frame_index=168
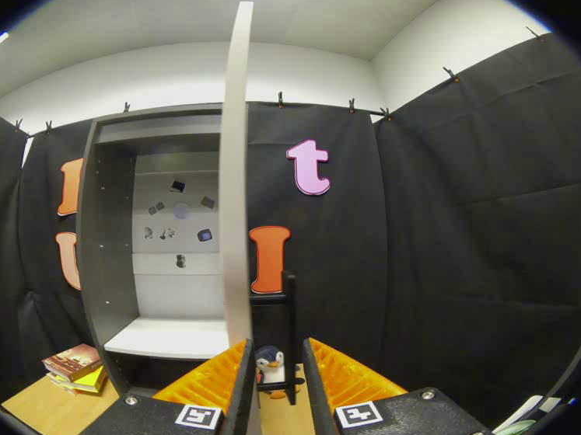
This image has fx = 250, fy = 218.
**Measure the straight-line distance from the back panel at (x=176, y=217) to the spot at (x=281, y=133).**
Estimated: 24.5 in.

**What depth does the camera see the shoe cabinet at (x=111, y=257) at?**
Its depth is about 21.4 in.

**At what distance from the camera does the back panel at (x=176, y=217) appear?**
29.8 in.

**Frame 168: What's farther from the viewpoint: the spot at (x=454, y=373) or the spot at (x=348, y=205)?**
I think the spot at (x=348, y=205).

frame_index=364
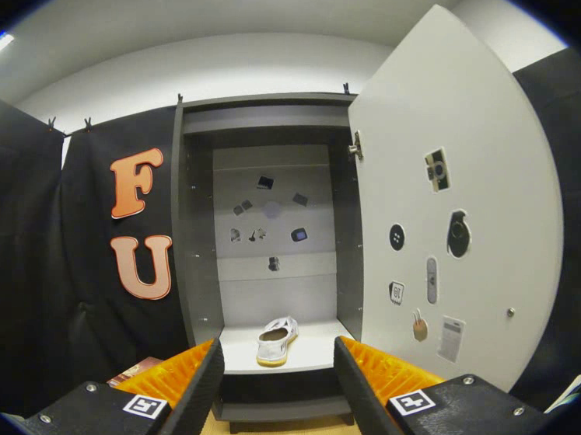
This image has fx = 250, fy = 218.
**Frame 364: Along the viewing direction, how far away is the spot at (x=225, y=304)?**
Around 27.5 in.

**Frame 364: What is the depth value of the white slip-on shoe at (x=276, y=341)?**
That's 18.2 in.

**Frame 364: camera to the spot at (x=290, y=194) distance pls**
The depth is 29.9 in.

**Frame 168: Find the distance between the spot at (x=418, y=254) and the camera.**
I'd say 36.8 in.

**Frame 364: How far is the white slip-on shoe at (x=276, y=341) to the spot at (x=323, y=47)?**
67.4 in or so.

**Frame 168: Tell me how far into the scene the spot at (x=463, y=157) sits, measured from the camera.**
It's roughly 29.6 in from the lens.

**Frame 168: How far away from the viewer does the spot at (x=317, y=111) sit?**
Roughly 44.4 in.

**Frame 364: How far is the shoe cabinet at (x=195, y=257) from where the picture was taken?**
19.5 in from the camera.

